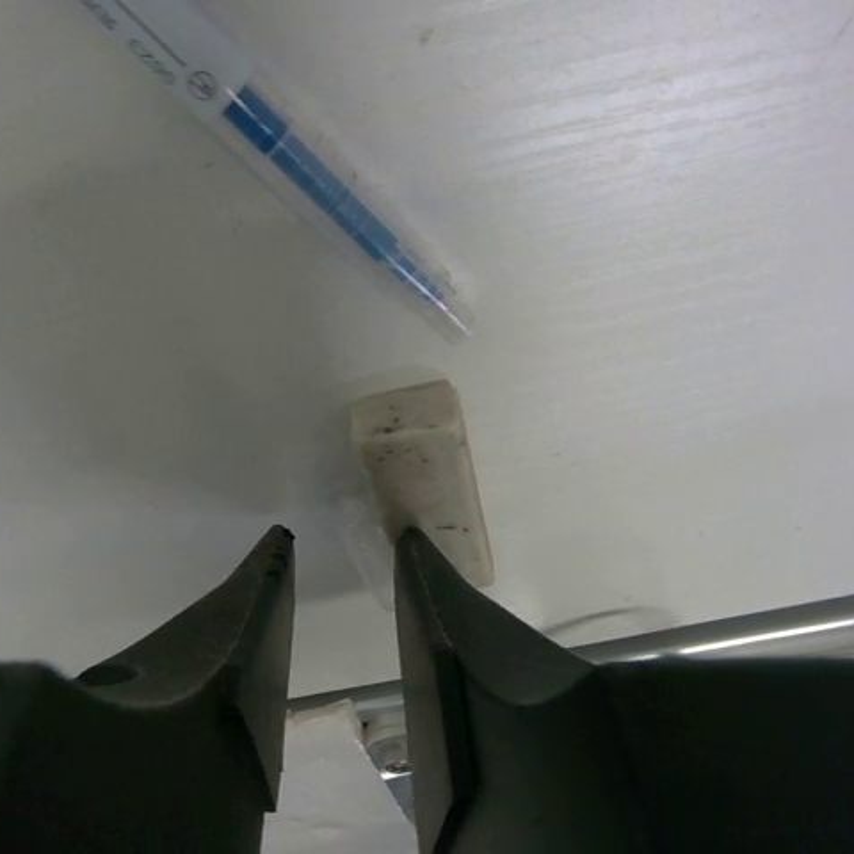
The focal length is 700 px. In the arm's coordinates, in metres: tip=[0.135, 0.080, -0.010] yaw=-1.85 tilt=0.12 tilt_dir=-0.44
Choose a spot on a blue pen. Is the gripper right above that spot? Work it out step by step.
Blue pen: at (326, 187)
Spot straight below the gripper: (342, 507)
Offset right in the image ≈ -0.002 m
Offset up in the image ≈ 0.075 m
Image right, in the arm's axes = (cos(yaw), sin(yaw)) = (cos(-1.85), sin(-1.85)) = (-0.276, -0.961)
Image up, in the arm's axes = (-sin(yaw), cos(yaw)) = (0.961, -0.276)
Move = offset right × image right + offset up × image up = -0.002 × (-0.276, -0.961) + 0.075 × (0.961, -0.276) = (0.073, -0.019) m
Target = tip + move = (0.135, 0.080) + (0.073, -0.019) = (0.208, 0.061) m
Length of the move = √(0.073² + (-0.019)²) = 0.075 m
Lined up (within 0.02 m)? 0.075 ≥ 0.02, so no
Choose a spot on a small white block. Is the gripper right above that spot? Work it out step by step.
Small white block: at (424, 467)
Spot straight below the gripper: (342, 507)
Offset right in the image ≈ 0.015 m
Offset up in the image ≈ 0.024 m
Image right, in the arm's axes = (cos(yaw), sin(yaw)) = (cos(-1.85), sin(-1.85)) = (-0.276, -0.961)
Image up, in the arm's axes = (-sin(yaw), cos(yaw)) = (0.961, -0.276)
Move = offset right × image right + offset up × image up = 0.015 × (-0.276, -0.961) + 0.024 × (0.961, -0.276) = (0.019, -0.021) m
Target = tip + move = (0.135, 0.080) + (0.019, -0.021) = (0.154, 0.059) m
Length of the move = √(0.019² + (-0.021)²) = 0.028 m
Lined up (within 0.02 m)? 0.028 ≥ 0.02, so no
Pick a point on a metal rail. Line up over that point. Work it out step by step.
Metal rail: at (771, 627)
Spot straight below the gripper: (342, 507)
Offset right in the image ≈ 0.119 m
Offset up in the image ≈ -0.054 m
Image right, in the arm's axes = (cos(yaw), sin(yaw)) = (cos(-1.85), sin(-1.85)) = (-0.276, -0.961)
Image up, in the arm's axes = (-sin(yaw), cos(yaw)) = (0.961, -0.276)
Move = offset right × image right + offset up × image up = 0.119 × (-0.276, -0.961) + (-0.054) × (0.961, -0.276) = (-0.085, -0.099) m
Target = tip + move = (0.135, 0.080) + (-0.085, -0.099) = (0.050, -0.019) m
Length of the move = √((-0.085)² + (-0.099)²) = 0.130 m
Lined up to begin with (within 0.02 m)? 0.130 ≥ 0.02, so no
